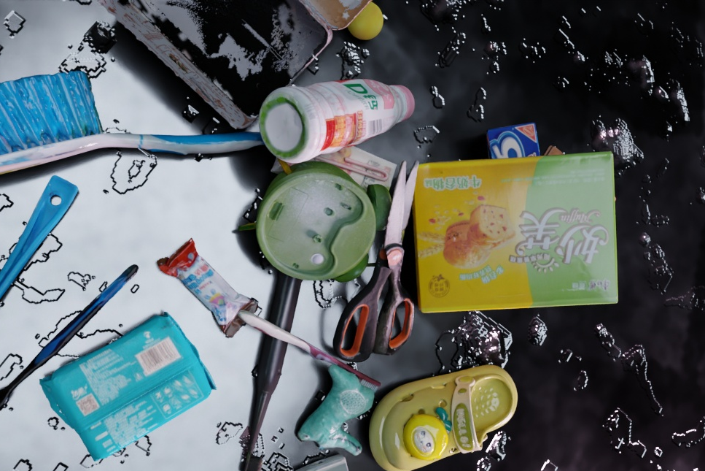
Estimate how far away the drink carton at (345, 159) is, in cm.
70.7
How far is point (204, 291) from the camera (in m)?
0.650
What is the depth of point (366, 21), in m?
0.707
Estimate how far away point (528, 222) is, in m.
0.680
